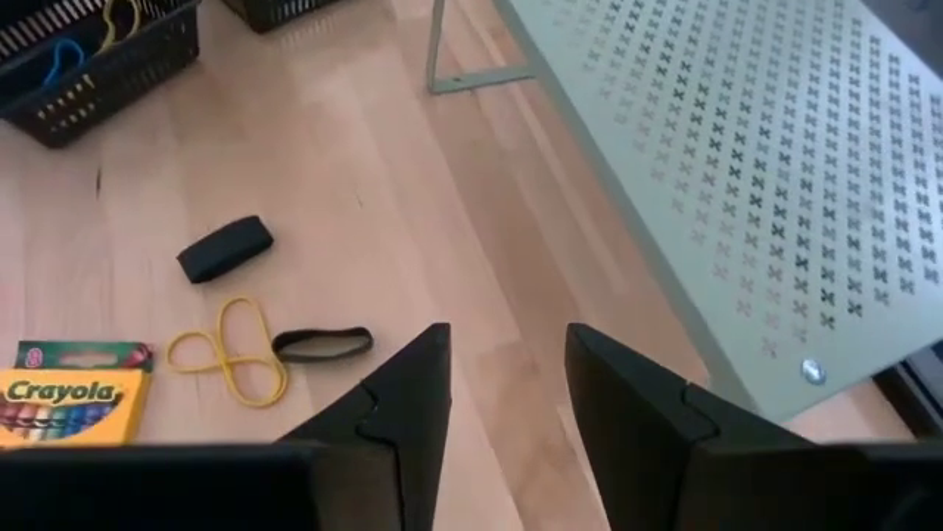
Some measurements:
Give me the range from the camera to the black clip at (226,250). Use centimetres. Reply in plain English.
Along the camera's viewing axis, the black clip at (226,250) is 30.0 centimetres out.

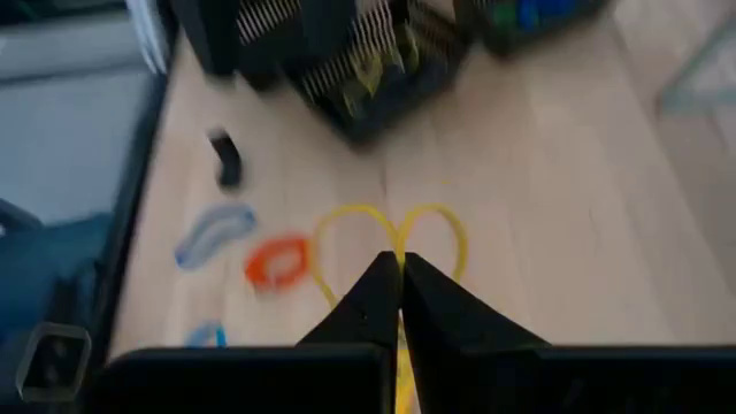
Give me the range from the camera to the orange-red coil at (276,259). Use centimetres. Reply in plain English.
Along the camera's viewing axis, the orange-red coil at (276,259) is 31.3 centimetres out.

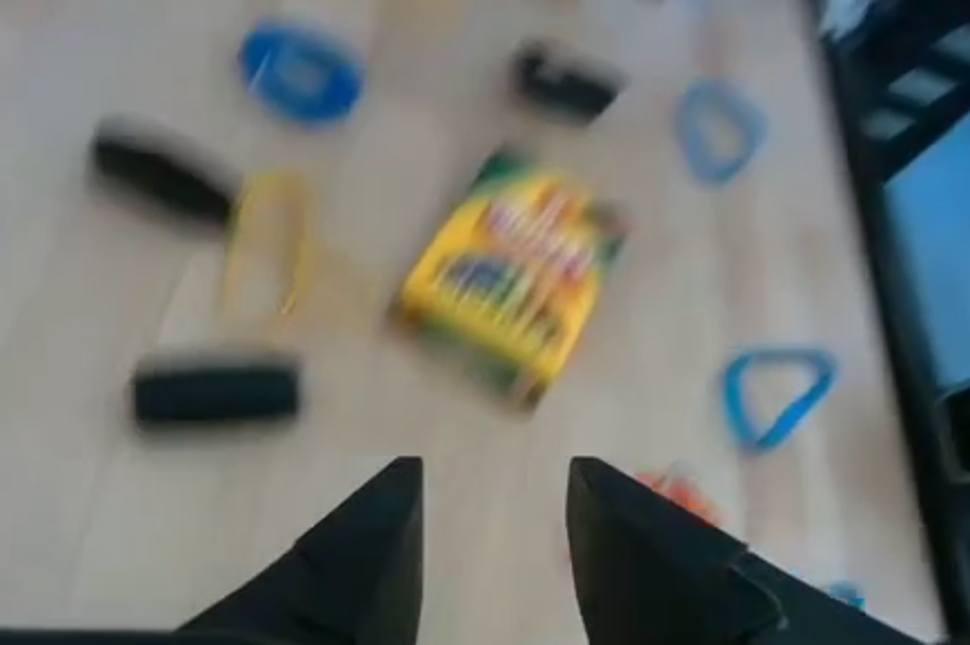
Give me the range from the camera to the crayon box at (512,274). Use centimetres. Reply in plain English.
Along the camera's viewing axis, the crayon box at (512,274) is 29.9 centimetres out.

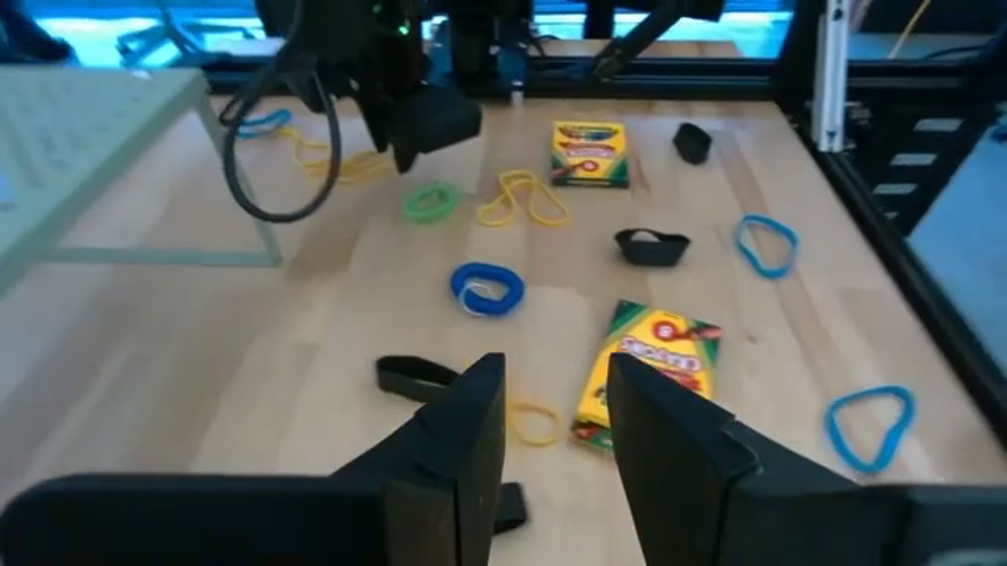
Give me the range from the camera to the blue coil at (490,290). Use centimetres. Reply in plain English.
Along the camera's viewing axis, the blue coil at (490,290) is 38.3 centimetres out.

